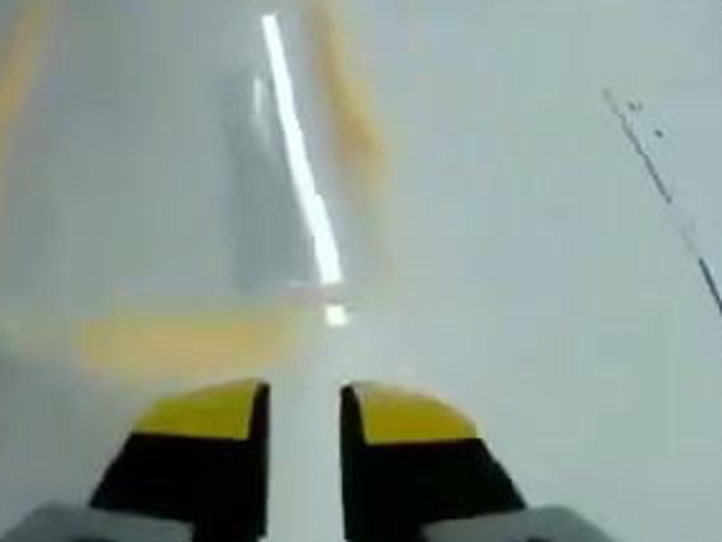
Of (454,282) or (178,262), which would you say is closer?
(178,262)

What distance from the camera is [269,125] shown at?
283 millimetres

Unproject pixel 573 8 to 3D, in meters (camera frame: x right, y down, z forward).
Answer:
(0.229, -0.258, 0.473)

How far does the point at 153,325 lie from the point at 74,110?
0.132 metres

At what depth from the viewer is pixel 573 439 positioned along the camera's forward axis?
24.8 centimetres

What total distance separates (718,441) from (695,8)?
0.682m

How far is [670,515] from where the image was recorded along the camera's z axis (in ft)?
0.787

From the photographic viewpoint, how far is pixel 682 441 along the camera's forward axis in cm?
26.5

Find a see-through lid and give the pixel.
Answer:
[186,165]

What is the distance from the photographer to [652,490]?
0.245 m

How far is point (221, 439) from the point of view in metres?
0.095

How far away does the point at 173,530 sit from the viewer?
6.8 centimetres

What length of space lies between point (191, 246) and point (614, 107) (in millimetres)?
359

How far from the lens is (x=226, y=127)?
0.896ft

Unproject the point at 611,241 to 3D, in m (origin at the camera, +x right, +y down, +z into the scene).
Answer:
(0.163, -0.012, 0.321)

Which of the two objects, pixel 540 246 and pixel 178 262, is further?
pixel 540 246

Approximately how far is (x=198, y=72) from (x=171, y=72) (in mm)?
17

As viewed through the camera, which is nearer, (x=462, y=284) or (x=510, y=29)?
(x=462, y=284)
